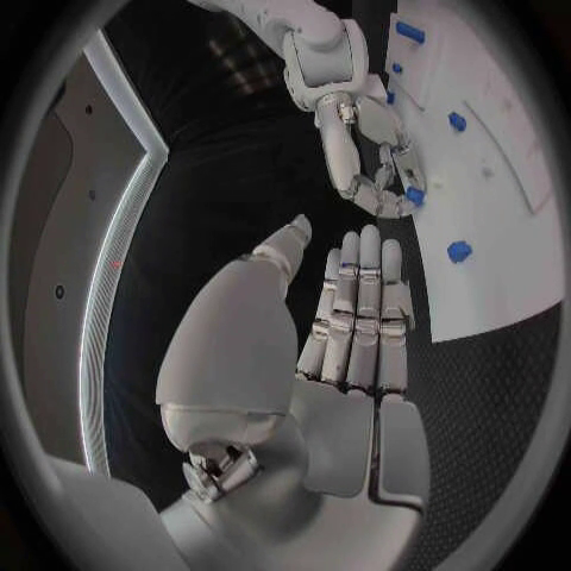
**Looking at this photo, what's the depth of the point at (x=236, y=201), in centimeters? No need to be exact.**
90 cm.

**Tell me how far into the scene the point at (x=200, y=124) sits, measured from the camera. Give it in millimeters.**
1158 mm.

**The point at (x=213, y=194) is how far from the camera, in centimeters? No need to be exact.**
97 cm.

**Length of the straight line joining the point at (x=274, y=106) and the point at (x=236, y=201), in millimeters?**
873 mm.

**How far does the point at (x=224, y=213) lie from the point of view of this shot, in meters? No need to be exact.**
0.90 m.

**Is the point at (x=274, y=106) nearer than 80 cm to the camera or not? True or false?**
False.

